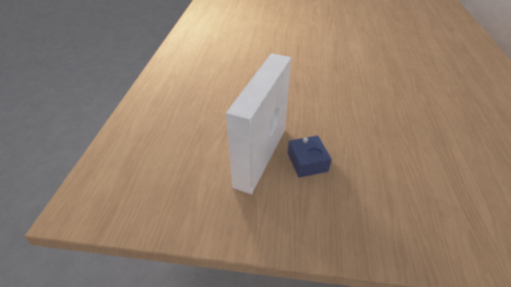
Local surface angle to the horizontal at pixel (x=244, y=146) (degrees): 90
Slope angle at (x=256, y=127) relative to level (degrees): 90
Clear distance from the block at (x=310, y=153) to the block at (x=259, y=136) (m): 0.03
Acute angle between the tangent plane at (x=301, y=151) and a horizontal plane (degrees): 0
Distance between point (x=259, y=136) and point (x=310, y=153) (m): 0.13
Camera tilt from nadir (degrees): 45
